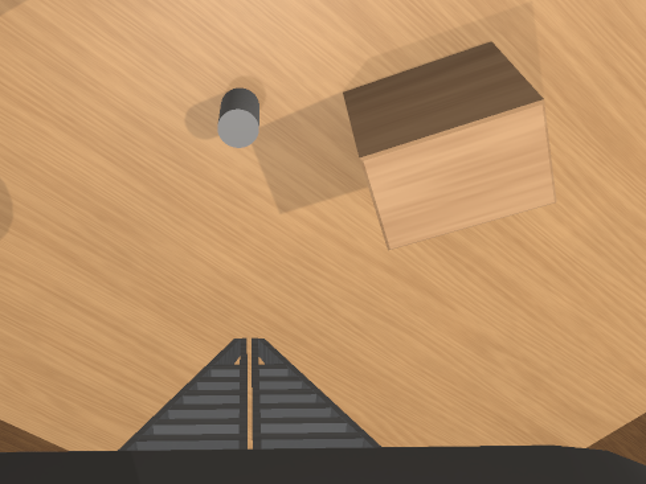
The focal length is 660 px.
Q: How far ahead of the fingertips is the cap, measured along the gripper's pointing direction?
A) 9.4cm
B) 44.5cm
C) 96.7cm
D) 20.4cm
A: D)
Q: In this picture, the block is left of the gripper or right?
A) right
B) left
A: A)
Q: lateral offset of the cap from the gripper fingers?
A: left 0.4cm
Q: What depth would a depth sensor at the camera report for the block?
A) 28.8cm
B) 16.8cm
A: A)
